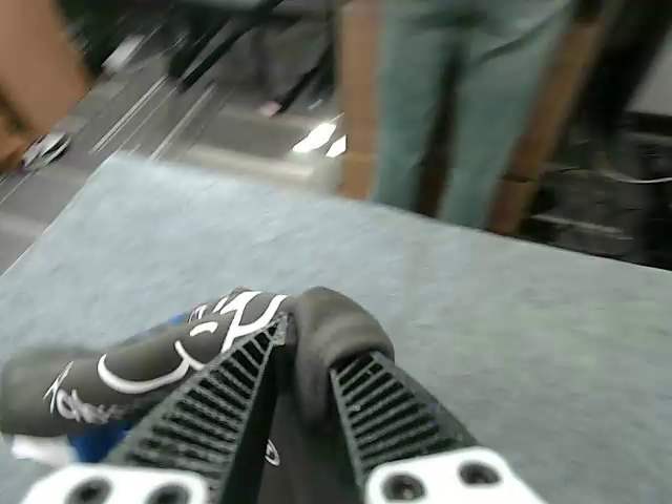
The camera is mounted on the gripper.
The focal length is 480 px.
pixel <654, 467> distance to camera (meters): 0.359
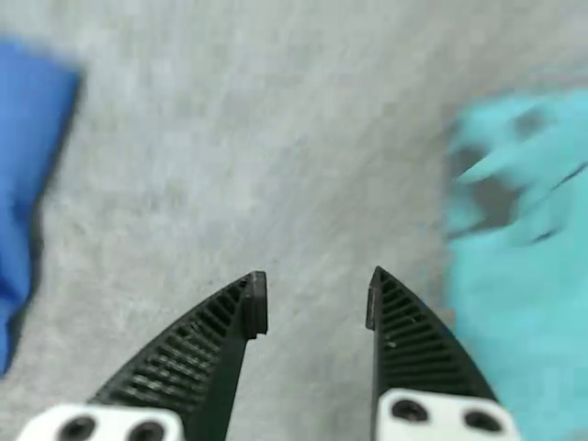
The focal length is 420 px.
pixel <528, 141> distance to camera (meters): 0.162
